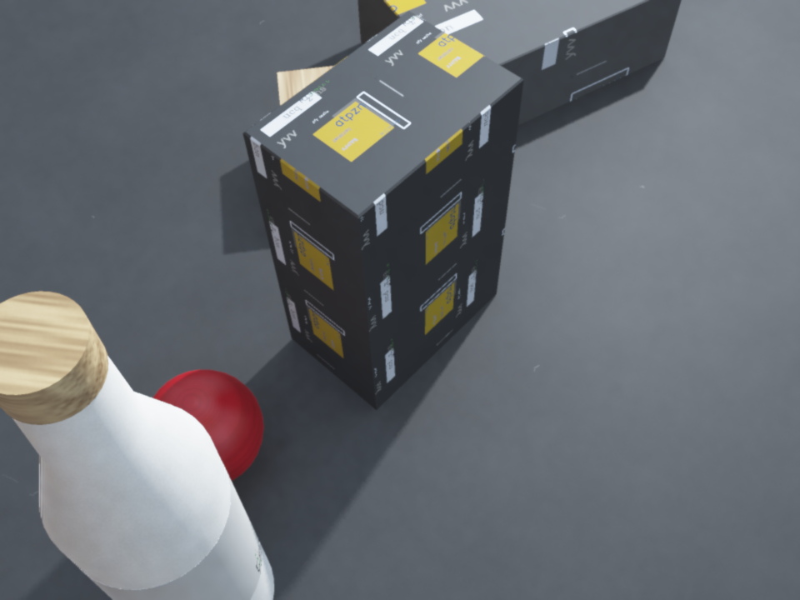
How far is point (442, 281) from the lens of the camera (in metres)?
0.433

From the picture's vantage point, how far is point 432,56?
379mm

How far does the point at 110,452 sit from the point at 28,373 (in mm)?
44

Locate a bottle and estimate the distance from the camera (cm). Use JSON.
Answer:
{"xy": [122, 467], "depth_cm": 26.5}

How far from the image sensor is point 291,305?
456mm

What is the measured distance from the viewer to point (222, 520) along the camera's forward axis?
316mm

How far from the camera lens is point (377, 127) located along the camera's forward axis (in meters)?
0.358

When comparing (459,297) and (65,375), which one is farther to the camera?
(459,297)

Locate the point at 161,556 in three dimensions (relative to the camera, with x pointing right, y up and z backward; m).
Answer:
(-0.077, -0.082, -0.290)

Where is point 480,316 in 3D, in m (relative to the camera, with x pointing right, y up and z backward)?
(0.044, -0.009, -0.499)

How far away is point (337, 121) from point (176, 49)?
12.15 inches

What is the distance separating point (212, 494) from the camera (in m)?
0.300

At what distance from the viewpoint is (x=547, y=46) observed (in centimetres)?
53.1

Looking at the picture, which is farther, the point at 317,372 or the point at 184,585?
the point at 317,372

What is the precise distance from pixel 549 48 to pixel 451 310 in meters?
0.179

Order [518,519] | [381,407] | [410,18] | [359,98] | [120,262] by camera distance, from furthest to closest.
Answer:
[120,262] > [381,407] > [518,519] > [410,18] > [359,98]

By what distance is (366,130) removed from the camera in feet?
1.171

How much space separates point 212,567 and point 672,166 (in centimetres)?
37.5
